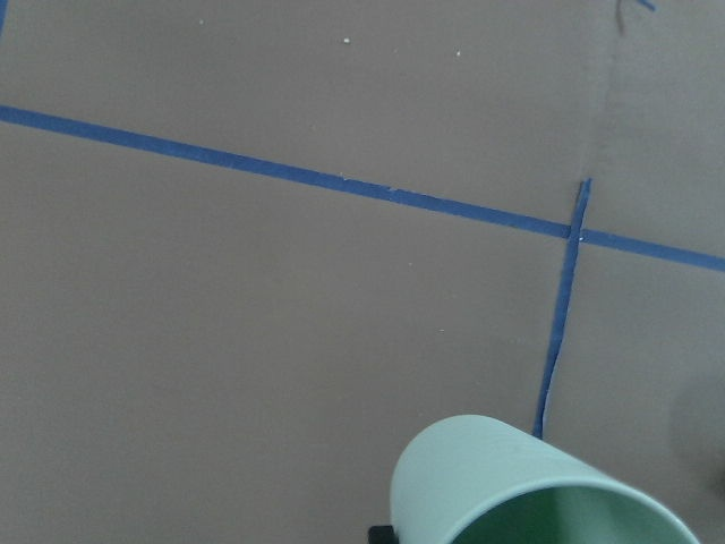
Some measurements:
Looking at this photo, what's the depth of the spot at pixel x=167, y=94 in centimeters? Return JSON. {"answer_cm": 33.9}
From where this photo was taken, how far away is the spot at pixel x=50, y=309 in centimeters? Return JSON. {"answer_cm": 33.1}
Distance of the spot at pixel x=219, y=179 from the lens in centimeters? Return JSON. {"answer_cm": 34.3}
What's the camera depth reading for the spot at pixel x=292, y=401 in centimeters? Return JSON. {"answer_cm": 34.7}
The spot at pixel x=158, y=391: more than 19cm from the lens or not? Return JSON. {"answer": true}
